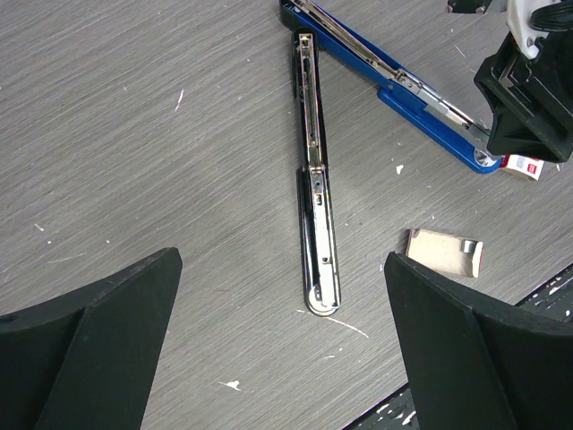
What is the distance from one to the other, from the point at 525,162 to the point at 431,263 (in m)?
0.15

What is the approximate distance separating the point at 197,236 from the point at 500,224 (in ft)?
1.07

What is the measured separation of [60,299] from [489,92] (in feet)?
0.94

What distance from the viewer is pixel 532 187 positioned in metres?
0.39

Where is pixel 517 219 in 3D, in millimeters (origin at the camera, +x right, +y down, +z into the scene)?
(255, 4, 382)

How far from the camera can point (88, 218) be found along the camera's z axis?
34.6 centimetres

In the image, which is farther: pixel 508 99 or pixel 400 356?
pixel 400 356

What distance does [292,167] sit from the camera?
365 millimetres

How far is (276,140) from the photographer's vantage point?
366 mm

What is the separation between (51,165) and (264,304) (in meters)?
0.25

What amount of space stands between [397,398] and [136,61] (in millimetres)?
439

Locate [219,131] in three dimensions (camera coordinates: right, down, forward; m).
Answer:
(-0.069, -0.087, 0.361)

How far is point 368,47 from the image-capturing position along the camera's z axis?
0.36 m

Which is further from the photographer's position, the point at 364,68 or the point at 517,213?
the point at 517,213

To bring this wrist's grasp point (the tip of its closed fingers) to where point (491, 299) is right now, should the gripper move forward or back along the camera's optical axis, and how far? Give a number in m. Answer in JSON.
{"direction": "back", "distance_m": 0.056}

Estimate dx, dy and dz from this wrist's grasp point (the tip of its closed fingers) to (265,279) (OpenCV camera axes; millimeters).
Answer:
(-19, 47, 207)

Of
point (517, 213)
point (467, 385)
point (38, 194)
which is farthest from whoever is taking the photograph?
point (517, 213)

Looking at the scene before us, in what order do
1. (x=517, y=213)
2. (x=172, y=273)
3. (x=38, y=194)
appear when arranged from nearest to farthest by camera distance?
(x=172, y=273), (x=38, y=194), (x=517, y=213)

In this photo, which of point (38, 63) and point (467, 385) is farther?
point (38, 63)

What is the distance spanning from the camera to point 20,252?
0.34m

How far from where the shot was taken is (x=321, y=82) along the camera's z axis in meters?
0.37

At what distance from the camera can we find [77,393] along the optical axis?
7.7 cm

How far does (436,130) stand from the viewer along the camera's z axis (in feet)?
1.22

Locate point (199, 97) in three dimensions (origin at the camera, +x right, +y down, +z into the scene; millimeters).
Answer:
(-90, -123, 362)

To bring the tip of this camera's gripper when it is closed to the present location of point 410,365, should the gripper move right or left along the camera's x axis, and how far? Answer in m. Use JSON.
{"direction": "right", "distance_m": 0.045}

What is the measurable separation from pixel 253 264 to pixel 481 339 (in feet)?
0.95

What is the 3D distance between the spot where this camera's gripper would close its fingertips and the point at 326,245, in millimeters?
191
